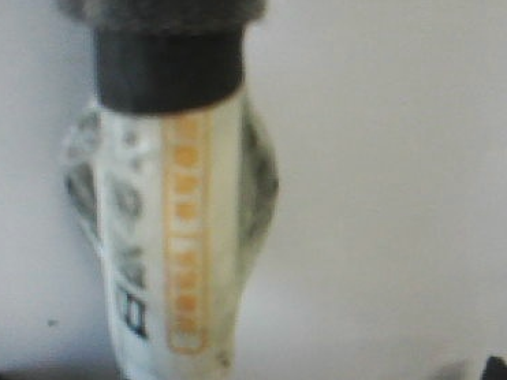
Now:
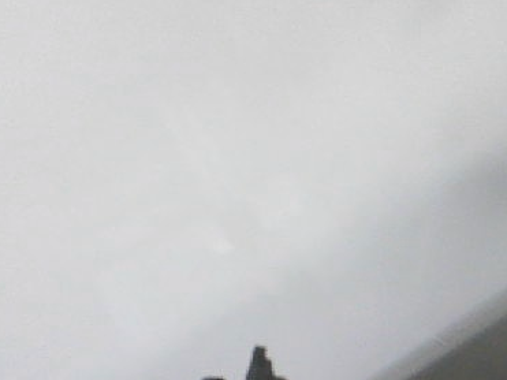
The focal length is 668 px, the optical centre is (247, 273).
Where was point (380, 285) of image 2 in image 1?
out of view
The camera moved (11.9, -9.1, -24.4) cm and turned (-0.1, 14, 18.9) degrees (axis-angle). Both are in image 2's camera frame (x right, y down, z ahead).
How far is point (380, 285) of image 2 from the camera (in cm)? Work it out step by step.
In image 1: out of view, so can't triangulate
Depth ≈ 42.5 cm
